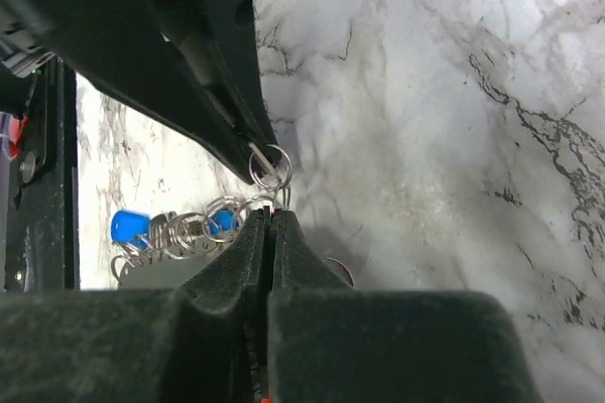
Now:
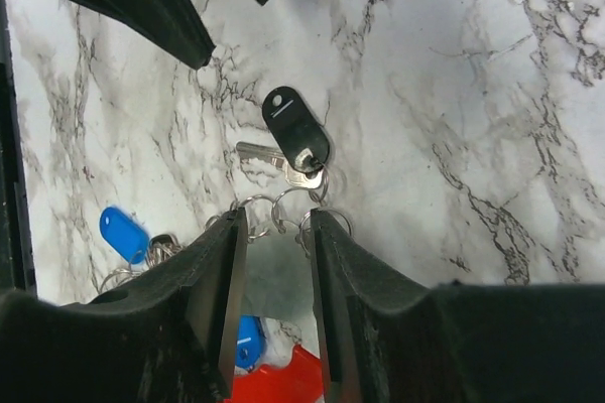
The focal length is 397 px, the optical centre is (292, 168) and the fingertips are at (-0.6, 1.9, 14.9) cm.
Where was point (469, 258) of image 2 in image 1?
[520, 189]
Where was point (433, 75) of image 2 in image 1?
out of view
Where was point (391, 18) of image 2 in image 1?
out of view
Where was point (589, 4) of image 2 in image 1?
out of view
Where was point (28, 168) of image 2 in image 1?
[81, 149]
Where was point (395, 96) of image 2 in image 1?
[424, 9]
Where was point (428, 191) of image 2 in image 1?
[464, 113]
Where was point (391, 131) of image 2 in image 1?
[420, 50]
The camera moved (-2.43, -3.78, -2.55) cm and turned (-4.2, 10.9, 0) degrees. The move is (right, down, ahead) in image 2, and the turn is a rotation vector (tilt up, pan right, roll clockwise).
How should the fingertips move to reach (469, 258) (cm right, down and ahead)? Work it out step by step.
Match in image 1: (520, 189)
Lens distortion: small
Without the rotation = (520, 189) rotated by (4.2, -10.9, 0) degrees = (428, 159)
Shift in y = 159 - 258 = -99 px
Pixels from centre = 159 - 168 = -9 px
Depth = (focal length * move down - pixels from centre * move ahead) / shift = (397 * (-3.78) - (-9) * (-2.55)) / (-99) = (-1500.66 - 22.95) / (-99) = -1523.61 / (-99) = 15.4 cm
Right of the camera = (x - centre x) * depth / focal length = (469 - 292) * 15.4 / 397 = 6.9 cm
Down from the camera = (y - centre y) * depth / focal length = (258 - 168) * 15.4 / 397 = 3.5 cm
From the fingertips = (right, down, depth) - fingertips = (6.9, 3.5, 15.4) - (-0.6, 1.9, 14.9) = (7.5, 1.6, 0.5) cm
Is that point where the fingertips would close? no
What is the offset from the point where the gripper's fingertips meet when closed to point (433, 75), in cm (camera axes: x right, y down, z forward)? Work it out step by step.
Match in image 1: out of view, so can't triangulate
Depth by eye: about 16.6 cm
Right of the camera = (x - centre x) * depth / focal length = (433 - 292) * 16.6 / 397 = 5.9 cm
Down from the camera = (y - centre y) * depth / focal length = (75 - 168) * 16.6 / 397 = -3.9 cm
From the fingertips = (right, down, depth) - fingertips = (5.9, -3.9, 16.6) - (-0.6, 1.9, 14.9) = (6.5, -5.8, 1.7) cm
Is that point where the fingertips would close? no
